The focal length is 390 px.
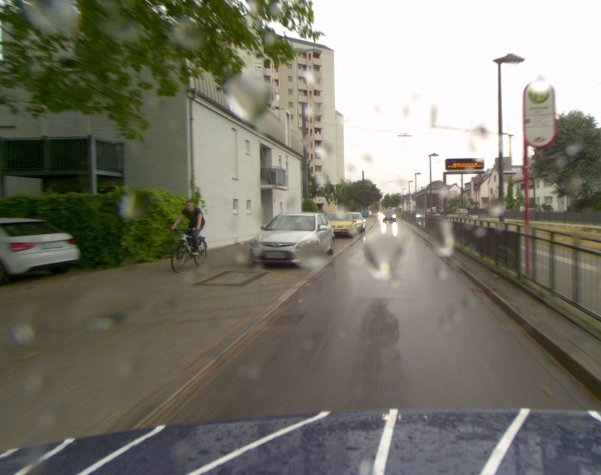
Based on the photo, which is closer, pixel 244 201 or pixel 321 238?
pixel 321 238

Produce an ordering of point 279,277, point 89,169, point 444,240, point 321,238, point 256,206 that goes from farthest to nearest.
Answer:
1. point 256,206
2. point 444,240
3. point 89,169
4. point 321,238
5. point 279,277

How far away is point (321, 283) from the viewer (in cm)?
926

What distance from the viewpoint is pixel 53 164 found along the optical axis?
14001mm

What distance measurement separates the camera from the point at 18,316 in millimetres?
7533

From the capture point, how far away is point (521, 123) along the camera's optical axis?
5769 mm

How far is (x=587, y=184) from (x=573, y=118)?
811cm

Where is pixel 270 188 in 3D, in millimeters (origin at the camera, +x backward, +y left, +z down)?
(-21878, 1331, -2662)

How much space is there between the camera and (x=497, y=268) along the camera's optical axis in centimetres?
734

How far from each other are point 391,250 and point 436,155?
383 inches

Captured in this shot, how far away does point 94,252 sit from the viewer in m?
12.0

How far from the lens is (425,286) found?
314 inches

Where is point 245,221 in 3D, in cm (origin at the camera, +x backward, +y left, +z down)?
(-1964, 233, -79)

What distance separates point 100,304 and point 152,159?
26.1ft

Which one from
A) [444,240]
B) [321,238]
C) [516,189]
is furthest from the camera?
[516,189]

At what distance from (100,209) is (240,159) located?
820cm

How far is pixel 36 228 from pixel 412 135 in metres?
28.3

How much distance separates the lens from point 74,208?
12080 mm

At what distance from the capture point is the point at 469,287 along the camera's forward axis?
24.5ft

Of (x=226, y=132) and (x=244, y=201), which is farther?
(x=244, y=201)

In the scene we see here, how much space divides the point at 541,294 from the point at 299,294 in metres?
4.64

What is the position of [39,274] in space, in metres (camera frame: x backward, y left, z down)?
(-10.15, 5.39, 0.75)
